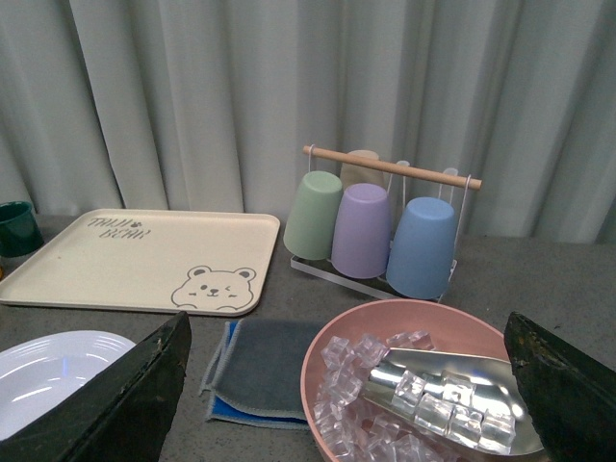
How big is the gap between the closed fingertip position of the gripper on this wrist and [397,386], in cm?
25.1

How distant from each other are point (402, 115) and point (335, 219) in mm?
241

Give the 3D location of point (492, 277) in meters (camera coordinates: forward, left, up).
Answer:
(0.589, -0.284, -0.065)

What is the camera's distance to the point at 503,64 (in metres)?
0.598

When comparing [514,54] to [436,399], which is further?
[514,54]

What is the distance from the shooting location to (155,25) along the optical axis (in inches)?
22.66

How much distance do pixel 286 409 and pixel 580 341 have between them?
1.245 ft

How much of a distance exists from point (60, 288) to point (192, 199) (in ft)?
0.864

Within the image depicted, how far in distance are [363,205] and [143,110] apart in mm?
425

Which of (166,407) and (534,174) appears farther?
(534,174)

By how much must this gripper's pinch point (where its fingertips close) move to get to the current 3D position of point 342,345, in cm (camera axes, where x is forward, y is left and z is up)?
(26.3, -2.4, -8.1)

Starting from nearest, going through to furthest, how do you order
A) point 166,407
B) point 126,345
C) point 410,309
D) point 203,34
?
point 166,407, point 410,309, point 126,345, point 203,34

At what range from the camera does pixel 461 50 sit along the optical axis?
567 millimetres

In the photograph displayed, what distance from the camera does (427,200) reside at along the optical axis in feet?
1.473

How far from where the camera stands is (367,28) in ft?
1.860

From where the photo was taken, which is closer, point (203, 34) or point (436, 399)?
point (436, 399)

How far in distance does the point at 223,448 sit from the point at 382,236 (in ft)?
0.938

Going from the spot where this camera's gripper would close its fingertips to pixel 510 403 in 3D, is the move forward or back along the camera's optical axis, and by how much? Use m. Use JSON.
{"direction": "forward", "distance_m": 0.188}

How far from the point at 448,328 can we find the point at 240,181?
458 mm

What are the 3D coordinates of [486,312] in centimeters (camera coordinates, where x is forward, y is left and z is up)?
(52.2, -24.4, -10.5)

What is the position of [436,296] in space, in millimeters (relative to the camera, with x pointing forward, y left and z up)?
(468, -157, -75)

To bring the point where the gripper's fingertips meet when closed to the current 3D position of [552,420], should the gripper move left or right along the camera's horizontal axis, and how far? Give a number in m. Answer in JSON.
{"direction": "right", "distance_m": 0.045}

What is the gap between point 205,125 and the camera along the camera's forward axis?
0.627 metres

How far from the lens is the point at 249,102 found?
0.624m

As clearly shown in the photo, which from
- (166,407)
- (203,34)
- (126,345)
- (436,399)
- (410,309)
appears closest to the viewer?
(166,407)

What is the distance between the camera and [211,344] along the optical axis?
0.472 meters

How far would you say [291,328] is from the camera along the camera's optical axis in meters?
0.469
